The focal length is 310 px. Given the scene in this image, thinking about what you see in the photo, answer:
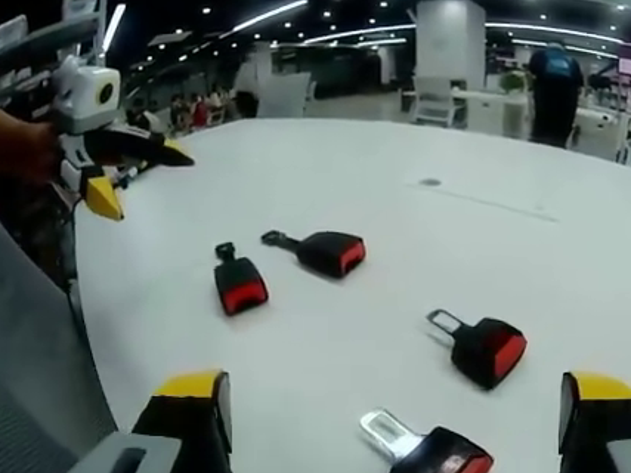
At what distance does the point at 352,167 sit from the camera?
0.742 metres

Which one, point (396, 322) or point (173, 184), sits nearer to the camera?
point (396, 322)

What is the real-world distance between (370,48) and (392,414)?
20.978ft

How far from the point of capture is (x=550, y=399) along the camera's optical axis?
162 millimetres

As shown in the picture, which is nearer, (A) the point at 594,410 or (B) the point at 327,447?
(A) the point at 594,410

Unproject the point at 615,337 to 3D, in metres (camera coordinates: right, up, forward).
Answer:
(0.279, -0.100, 0.183)

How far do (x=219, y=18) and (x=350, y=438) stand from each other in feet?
22.802

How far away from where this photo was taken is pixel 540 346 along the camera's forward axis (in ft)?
0.687

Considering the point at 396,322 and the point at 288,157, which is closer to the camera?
the point at 396,322

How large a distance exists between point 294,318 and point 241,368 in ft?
0.250

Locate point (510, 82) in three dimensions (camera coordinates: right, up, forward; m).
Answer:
(2.004, 1.721, 2.598)

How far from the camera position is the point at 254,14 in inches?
197.74

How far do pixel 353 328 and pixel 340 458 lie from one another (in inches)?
5.04

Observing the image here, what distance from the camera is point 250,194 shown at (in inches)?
25.93

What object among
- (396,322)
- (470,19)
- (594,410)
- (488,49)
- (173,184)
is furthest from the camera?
(488,49)

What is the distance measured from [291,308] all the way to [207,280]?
0.443 ft

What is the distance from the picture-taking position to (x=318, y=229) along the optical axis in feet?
1.529

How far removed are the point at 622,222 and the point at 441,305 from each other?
442 mm

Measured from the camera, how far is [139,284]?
39.6 centimetres

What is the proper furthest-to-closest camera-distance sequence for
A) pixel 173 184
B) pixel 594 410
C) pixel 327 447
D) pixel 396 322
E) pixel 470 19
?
pixel 470 19
pixel 173 184
pixel 396 322
pixel 327 447
pixel 594 410

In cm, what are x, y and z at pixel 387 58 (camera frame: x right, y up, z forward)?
(122.4, 343.7, 520.9)

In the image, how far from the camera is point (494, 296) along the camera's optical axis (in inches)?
11.05

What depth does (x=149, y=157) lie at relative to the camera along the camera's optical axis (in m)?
0.330
